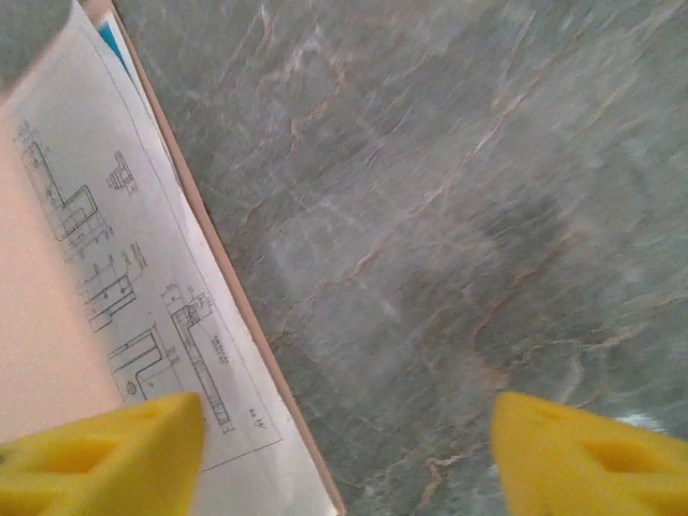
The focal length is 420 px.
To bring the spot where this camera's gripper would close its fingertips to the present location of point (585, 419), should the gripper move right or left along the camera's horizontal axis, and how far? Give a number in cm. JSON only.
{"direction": "right", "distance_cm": 4.3}

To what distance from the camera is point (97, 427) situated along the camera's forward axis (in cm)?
7.3

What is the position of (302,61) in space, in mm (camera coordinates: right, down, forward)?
(-21, -88, 191)

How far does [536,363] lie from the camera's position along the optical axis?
0.528 feet

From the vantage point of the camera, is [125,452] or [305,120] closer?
[125,452]

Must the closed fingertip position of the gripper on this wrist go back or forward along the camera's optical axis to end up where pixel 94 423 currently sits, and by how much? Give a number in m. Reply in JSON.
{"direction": "back", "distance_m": 0.019}

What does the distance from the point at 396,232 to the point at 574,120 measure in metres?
0.08

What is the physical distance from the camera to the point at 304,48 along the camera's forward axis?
0.624 feet

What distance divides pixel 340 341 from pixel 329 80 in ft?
0.39

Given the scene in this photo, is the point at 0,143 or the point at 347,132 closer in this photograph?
the point at 347,132

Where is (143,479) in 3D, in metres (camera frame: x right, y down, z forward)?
(-0.033, 0.037, 0.068)

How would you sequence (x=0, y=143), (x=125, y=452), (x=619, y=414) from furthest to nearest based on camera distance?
(x=0, y=143), (x=619, y=414), (x=125, y=452)

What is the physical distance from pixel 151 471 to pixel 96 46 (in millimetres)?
256

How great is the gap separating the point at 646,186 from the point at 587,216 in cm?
2.1

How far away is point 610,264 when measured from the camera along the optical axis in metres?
0.15

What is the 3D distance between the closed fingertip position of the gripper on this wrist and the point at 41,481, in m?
0.06

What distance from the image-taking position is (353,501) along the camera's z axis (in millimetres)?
194

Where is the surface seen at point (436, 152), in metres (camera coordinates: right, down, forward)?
(0.036, -0.042, 0.171)

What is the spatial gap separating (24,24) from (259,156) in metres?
0.20

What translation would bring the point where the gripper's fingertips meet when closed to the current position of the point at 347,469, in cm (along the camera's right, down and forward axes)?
(-0.1, 6.4, 10.0)

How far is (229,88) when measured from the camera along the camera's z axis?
0.679 feet

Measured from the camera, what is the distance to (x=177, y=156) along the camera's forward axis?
0.726 feet

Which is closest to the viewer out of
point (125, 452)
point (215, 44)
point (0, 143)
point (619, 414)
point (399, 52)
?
point (125, 452)

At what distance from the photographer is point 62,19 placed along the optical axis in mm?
248

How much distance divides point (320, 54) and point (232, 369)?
0.16m

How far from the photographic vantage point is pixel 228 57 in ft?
0.68

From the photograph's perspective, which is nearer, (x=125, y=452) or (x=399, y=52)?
(x=125, y=452)
